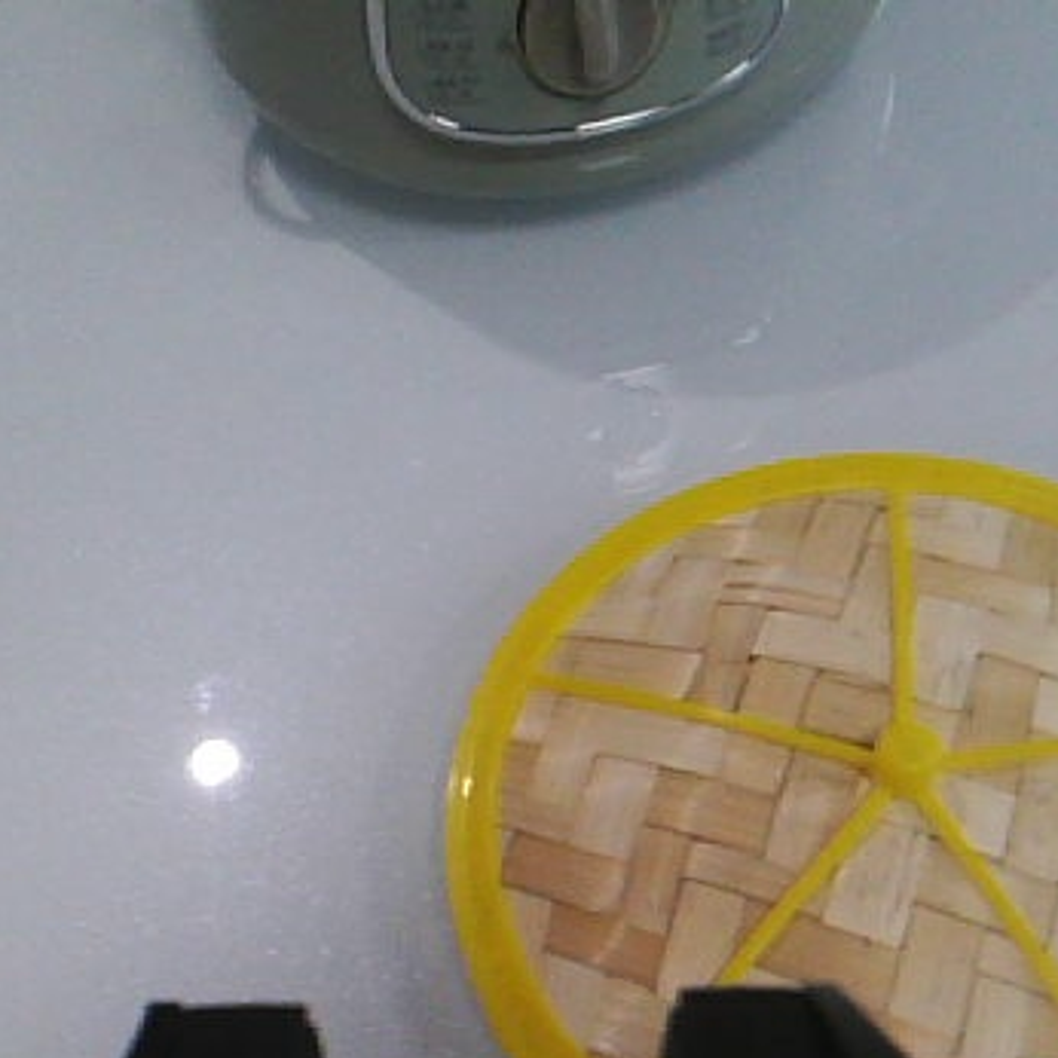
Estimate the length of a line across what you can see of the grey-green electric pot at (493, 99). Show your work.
Real size ~ 17.5 cm
Opposite edges: (255, 99), (799, 99)
Apparent size = 799 - 255 = 544 px
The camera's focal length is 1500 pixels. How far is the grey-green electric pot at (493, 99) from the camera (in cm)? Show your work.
Depth = focal length * real size / apparent size = 1500 * 17.5 / 544 = 48.3 cm
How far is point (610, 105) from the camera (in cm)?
44.4
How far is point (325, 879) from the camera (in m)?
0.398
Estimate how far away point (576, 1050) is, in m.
0.345
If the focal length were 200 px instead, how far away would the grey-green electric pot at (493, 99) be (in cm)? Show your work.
Depth = focal length * real size / apparent size = 200 * 17.5 / 544 = 6.4 cm
